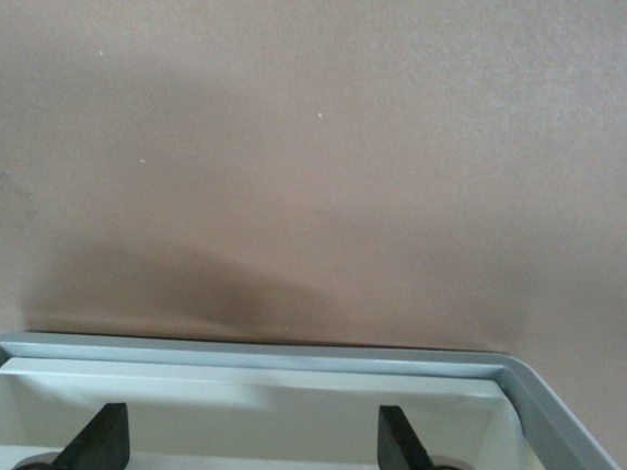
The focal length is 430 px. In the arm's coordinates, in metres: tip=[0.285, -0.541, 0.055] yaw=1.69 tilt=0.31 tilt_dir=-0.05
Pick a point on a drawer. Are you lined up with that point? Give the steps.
Drawer: pixel (255, 385)
Spot straight below the gripper: (253, 428)
Error right in the picture: about -0.003 m
Error up in the picture: about -0.011 m (measured parallel to the ground, though from here the point appears above the landing spot)
Picture right, in the arm's axes = (cos(yaw), sin(yaw)) = (cos(1.69), sin(1.69)) = (-0.119, 0.993)
Picture up, in the arm's axes = (-sin(yaw), cos(yaw)) = (-0.993, -0.119)
Move = error right * picture right + error up * picture up = -0.003 * (-0.119, 0.993) + (-0.011) * (-0.993, -0.119) = (0.011, -0.002) m
Target = tip + move = (0.285, -0.541) + (0.011, -0.002) = (0.296, -0.543) m
Distance to move = sqrt(0.011^2 + (-0.002)^2) = 0.011 m
Lined up (within 0.02 m)? 0.011 < 0.02, so yes
